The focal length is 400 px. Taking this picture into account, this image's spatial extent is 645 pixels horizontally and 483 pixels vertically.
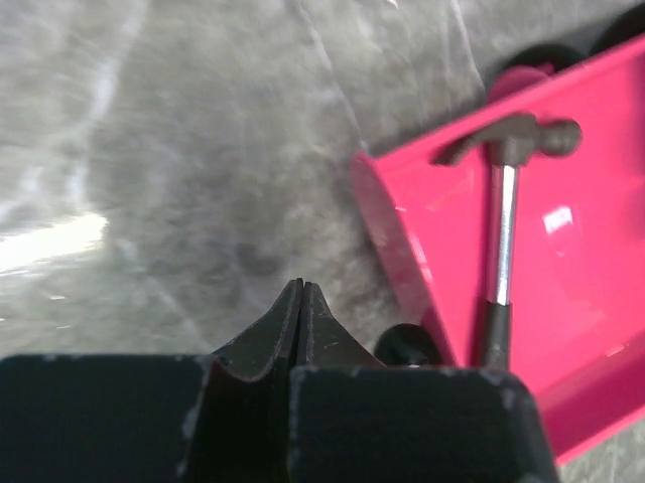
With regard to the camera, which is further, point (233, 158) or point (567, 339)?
point (567, 339)

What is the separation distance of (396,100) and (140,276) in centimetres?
16.5

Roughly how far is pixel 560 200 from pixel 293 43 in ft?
0.507

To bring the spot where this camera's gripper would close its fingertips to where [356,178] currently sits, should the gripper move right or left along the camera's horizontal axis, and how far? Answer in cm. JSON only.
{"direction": "right", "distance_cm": 2.1}

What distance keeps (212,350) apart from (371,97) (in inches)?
6.24

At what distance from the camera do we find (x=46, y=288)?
161 millimetres

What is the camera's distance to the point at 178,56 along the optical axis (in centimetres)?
17.5

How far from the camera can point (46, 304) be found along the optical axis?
0.530 feet

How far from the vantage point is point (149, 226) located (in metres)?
0.176

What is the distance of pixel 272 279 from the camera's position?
20.3 cm

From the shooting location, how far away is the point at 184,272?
0.184 metres

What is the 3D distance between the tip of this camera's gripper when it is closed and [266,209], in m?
0.064

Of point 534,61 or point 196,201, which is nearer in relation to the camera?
point 196,201

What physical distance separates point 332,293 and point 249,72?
0.395 ft

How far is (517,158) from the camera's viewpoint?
0.559 ft

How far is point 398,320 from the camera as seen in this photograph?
0.239 meters

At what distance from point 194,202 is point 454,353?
13.1 centimetres

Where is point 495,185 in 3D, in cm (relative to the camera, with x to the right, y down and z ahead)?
(7.9, -2.7, 17.9)

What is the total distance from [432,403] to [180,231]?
0.168 metres

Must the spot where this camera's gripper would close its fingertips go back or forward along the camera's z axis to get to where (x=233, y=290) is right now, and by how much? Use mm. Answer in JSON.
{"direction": "forward", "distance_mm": 45}

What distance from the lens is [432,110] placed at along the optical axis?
0.237m

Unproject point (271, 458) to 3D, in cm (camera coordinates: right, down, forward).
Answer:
(-0.9, 3.7, 6.8)

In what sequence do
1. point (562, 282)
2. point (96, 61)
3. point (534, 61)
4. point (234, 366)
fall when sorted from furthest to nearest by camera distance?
point (534, 61)
point (562, 282)
point (96, 61)
point (234, 366)

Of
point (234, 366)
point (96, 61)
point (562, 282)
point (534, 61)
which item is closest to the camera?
point (234, 366)

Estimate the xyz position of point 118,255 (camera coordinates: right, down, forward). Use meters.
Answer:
(-0.089, 0.005, 0.172)

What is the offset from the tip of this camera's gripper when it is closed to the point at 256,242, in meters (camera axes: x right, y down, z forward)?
(-0.026, -0.019, 0.048)
